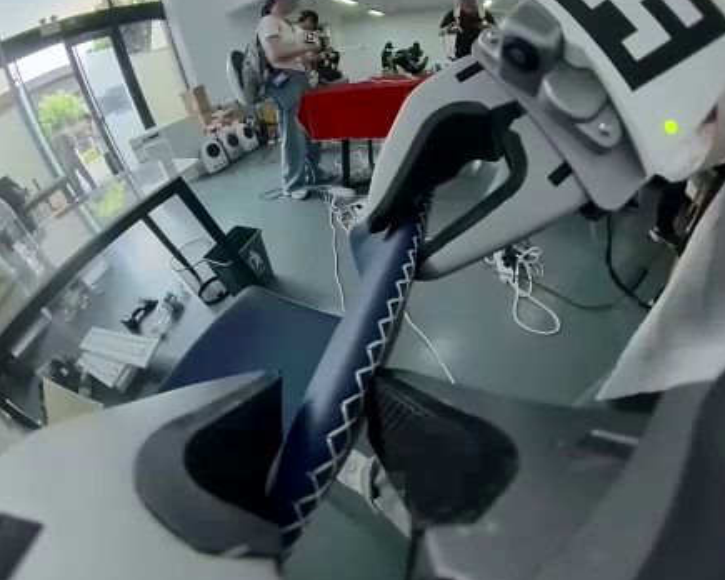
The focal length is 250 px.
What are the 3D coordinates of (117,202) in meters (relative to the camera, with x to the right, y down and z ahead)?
(-0.683, -0.222, 0.478)

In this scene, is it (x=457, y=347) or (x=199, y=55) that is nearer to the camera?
(x=457, y=347)

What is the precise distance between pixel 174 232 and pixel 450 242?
2321 millimetres

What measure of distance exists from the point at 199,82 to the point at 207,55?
54.1 centimetres

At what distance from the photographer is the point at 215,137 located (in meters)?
2.413

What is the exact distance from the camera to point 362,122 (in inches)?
49.70

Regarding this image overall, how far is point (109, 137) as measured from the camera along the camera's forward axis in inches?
78.77

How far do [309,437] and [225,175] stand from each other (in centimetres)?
309.5

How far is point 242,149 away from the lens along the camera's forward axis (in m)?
2.764

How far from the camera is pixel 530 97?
8.7 centimetres

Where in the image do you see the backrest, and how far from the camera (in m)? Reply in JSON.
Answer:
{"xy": [350, 367], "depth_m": 0.102}

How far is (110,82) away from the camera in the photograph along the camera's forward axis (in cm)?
166.1

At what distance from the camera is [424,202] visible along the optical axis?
0.159 metres

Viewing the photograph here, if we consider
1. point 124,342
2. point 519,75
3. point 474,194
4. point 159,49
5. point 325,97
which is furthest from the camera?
point 159,49

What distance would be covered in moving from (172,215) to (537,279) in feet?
9.437

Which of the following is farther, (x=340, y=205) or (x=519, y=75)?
(x=340, y=205)

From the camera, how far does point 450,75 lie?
0.102 m

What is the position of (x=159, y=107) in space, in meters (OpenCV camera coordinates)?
(-3.108, -2.757, 2.466)
